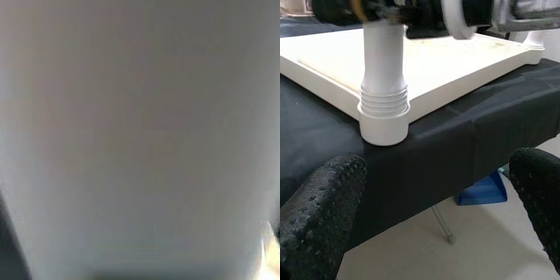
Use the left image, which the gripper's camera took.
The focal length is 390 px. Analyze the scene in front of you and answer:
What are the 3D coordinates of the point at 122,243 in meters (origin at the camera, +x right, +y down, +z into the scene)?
(-0.003, 0.015, 0.057)

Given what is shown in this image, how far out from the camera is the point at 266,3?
4.2 cm

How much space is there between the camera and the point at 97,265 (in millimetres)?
59

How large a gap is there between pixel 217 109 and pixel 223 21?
1.2cm

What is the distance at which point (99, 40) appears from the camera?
0.043 metres

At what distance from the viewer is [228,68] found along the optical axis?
4.6 cm

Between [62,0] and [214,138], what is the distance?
26mm

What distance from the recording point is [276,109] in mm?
52

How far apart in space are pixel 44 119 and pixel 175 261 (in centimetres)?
2.9

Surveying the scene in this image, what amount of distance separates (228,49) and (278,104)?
0.039 feet

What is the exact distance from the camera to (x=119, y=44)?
0.142 feet

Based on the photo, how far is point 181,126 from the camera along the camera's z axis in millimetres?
50

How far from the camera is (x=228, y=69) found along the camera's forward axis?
0.151ft

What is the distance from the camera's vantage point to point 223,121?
0.166ft

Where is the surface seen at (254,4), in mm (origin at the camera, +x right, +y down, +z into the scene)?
(12, -15, 42)

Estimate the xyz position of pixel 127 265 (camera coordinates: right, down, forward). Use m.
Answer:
(-0.002, 0.019, 0.059)
